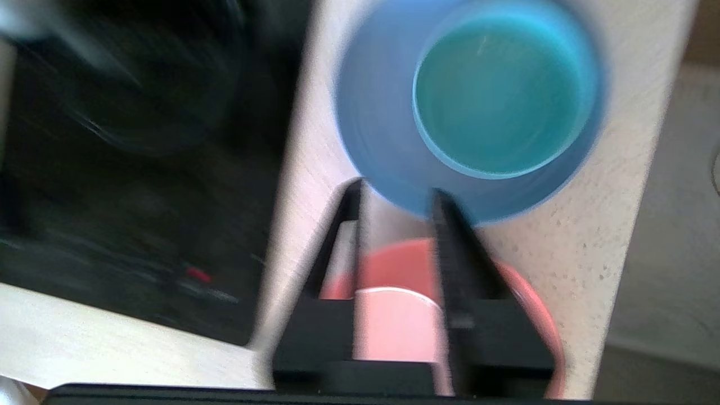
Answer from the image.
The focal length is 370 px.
Pixel (496, 41) lies at roughly 29.2 centimetres from the camera.
Seen from the camera, pixel (97, 226) lies at a depth of 34.9 centimetres.
The photo places pixel (245, 318) at a depth of 33.5 centimetres.
The distance between the lens and pixel (543, 84) is 28.3 centimetres.
